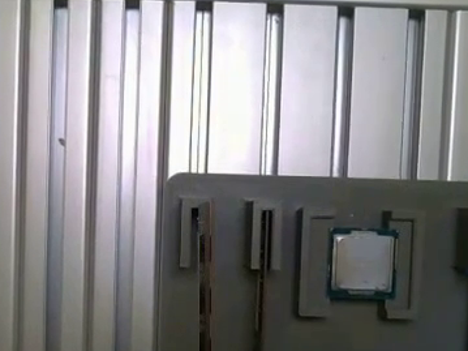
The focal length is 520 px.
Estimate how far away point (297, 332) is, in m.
0.28
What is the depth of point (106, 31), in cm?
28.4
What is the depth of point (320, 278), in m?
0.27
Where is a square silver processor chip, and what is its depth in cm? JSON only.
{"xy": [361, 252], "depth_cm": 26.9}
